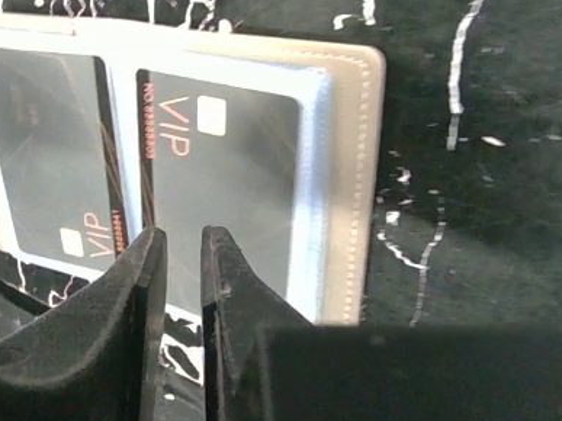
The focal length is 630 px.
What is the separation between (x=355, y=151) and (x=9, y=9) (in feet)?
0.437

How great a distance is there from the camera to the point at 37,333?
81 mm

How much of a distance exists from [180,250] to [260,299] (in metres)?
0.118

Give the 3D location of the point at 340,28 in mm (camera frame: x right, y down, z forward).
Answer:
(16, -49, 167)

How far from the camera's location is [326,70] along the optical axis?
0.548 ft

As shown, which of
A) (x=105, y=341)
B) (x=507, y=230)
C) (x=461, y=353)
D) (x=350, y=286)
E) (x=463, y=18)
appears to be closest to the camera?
(x=461, y=353)

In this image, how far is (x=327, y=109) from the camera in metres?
0.171

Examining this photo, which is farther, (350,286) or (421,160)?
(350,286)

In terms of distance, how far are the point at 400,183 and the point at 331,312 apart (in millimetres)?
49

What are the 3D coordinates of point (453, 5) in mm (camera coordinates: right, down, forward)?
(41, -50, 154)

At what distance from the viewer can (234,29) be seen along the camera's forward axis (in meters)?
0.180

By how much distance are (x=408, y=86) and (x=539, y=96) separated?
3.1cm

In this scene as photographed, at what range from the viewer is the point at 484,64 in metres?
0.157

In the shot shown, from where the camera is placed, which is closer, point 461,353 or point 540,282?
point 461,353

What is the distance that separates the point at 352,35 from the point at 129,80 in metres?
0.069

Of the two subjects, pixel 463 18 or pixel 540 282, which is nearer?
pixel 463 18

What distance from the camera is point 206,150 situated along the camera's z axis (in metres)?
0.188

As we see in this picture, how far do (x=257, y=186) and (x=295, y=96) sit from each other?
31 mm

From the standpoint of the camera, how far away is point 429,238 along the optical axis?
185 mm

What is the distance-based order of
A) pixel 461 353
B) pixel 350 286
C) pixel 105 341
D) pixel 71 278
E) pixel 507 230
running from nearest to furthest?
pixel 461 353 < pixel 105 341 < pixel 507 230 < pixel 350 286 < pixel 71 278

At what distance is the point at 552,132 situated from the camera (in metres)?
0.159

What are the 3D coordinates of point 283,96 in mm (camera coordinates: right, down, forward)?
(1, -31, 172)

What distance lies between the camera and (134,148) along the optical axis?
19.9 cm
